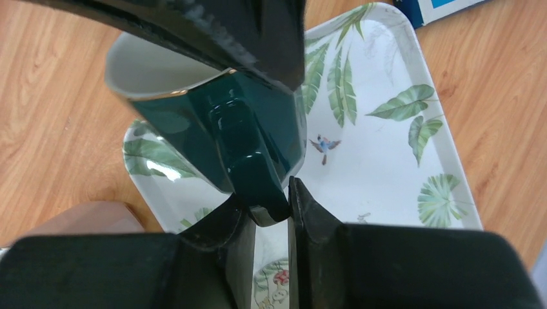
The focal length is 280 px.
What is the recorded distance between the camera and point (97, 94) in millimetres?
246

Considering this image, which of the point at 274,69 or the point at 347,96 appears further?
the point at 347,96

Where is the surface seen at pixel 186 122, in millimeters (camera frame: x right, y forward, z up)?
(-32, 106, 12)

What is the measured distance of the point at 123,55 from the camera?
118mm

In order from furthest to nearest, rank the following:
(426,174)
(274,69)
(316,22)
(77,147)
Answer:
(426,174), (316,22), (77,147), (274,69)

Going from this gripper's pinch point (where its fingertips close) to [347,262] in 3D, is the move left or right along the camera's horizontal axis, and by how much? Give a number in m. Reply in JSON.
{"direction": "right", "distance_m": 0.016}

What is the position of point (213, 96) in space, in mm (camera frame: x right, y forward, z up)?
(-20, 97, 20)

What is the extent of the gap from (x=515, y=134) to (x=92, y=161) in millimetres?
477

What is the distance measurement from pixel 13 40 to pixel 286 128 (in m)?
0.26

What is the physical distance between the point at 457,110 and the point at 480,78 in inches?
1.82

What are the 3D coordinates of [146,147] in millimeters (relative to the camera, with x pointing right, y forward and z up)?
(-115, 257, 5)

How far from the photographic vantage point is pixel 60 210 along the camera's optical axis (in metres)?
0.25

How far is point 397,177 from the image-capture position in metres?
0.31

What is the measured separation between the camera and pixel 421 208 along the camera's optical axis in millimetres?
321

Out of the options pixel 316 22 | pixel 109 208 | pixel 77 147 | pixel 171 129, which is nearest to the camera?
pixel 171 129

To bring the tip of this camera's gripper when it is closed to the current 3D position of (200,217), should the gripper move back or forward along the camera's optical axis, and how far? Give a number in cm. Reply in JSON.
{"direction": "forward", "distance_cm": 12.5}

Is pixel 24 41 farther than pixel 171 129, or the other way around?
pixel 24 41

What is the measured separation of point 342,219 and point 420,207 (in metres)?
0.10

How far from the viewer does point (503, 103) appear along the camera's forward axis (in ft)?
1.09

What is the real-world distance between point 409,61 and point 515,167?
208 millimetres

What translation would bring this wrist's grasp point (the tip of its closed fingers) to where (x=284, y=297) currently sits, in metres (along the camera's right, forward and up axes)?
(0.018, 0.089, -0.107)

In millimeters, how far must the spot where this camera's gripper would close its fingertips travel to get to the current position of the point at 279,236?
159

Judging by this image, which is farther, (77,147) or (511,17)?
(511,17)

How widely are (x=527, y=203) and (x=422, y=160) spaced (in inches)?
7.14

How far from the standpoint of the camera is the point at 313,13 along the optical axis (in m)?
0.27

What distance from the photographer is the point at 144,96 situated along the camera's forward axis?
100 mm

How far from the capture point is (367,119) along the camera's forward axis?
29.3 centimetres
